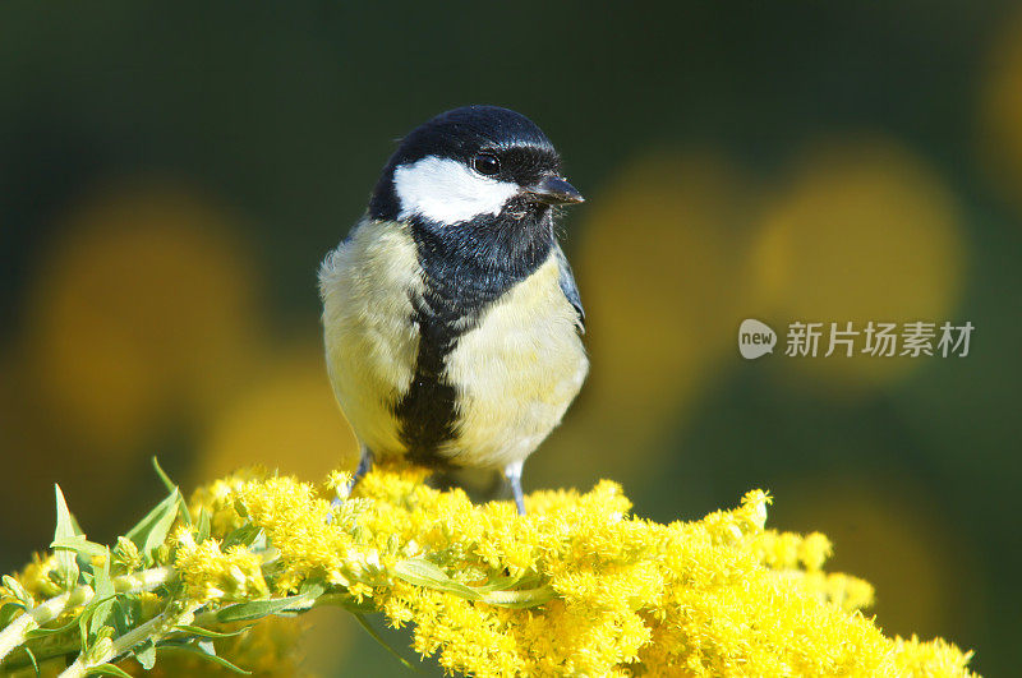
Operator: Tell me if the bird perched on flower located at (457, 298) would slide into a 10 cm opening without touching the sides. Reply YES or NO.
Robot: YES
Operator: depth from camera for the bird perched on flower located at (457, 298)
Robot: I'd estimate 30.9 cm.
